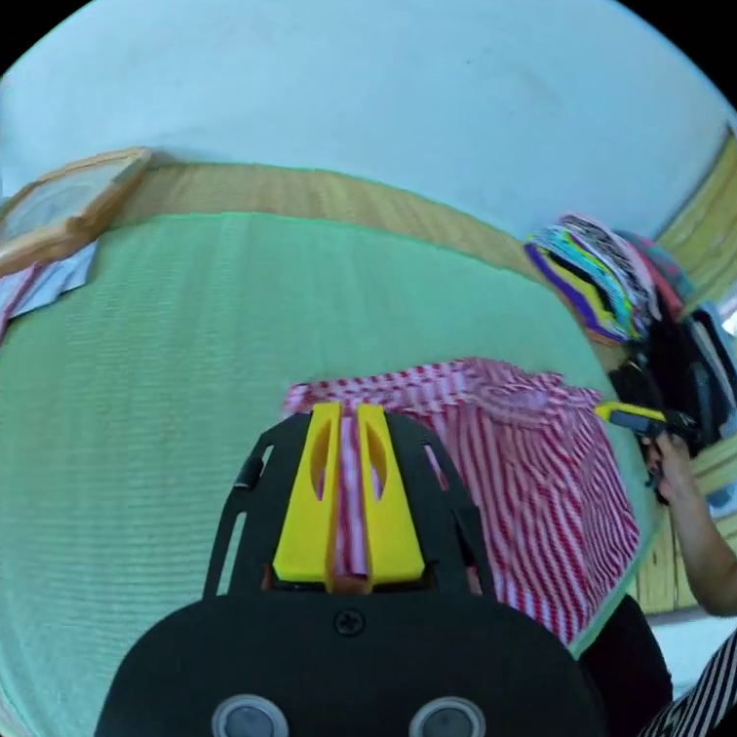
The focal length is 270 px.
I'd like to know how much farther the spot at (534, 211) is than the spot at (445, 535) from where the camera is. 844 millimeters, approximately.
Compute the depth of the spot at (143, 439) in camera coordinates. Depth: 205 millimeters.
the spot at (533, 502) further from lens than the spot at (108, 364)
Answer yes or no. Yes
Find the real distance, not the image one, between the spot at (445, 535) and the spot at (108, 364). I'd say 361 millimeters.
Looking at this photo, what's the depth of the spot at (568, 303)? Around 807 millimeters.
How far does the camera sit from the spot at (272, 290)? Around 360 millimeters.
how far between the spot at (143, 439) and the spot at (533, 502) ~469 millimeters
